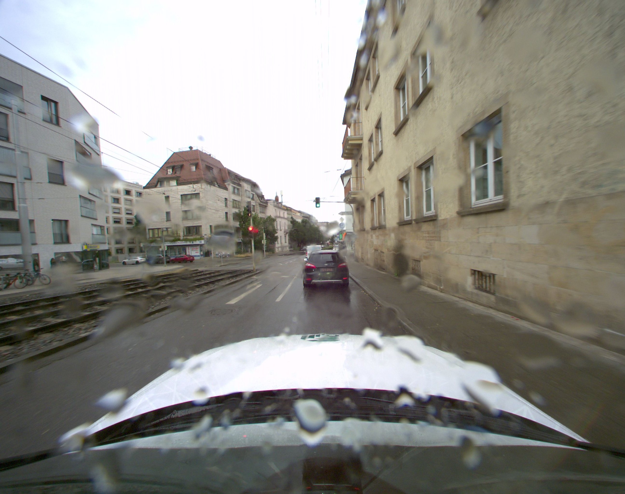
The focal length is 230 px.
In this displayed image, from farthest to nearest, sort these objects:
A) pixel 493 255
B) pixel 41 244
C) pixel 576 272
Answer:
pixel 41 244, pixel 493 255, pixel 576 272

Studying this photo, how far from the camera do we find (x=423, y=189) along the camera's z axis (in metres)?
8.05

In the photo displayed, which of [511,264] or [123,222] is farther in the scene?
[123,222]

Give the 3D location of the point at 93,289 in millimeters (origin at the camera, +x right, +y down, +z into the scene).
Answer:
(-11135, 2164, 11671)

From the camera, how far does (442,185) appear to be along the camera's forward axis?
6428mm

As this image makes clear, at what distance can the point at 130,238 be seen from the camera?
222 ft

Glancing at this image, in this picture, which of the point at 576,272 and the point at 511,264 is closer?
the point at 576,272

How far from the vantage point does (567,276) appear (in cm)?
329

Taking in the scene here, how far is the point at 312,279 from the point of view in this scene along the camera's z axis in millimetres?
8601

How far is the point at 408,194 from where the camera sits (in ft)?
31.8

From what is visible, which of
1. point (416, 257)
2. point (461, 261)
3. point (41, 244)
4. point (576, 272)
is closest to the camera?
point (576, 272)

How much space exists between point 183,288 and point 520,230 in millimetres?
11322

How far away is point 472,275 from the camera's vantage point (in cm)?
538

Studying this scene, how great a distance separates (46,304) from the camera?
863cm

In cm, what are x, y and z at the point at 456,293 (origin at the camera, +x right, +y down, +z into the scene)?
(358, 121, 599)

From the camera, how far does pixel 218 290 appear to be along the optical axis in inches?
361

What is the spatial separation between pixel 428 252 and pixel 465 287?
77.3 inches

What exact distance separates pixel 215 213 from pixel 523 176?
5095cm

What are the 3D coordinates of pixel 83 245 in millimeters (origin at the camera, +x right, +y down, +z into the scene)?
(-24957, -36, 25028)

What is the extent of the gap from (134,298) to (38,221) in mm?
22389

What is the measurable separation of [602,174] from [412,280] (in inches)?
246

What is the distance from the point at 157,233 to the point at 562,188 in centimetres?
5734
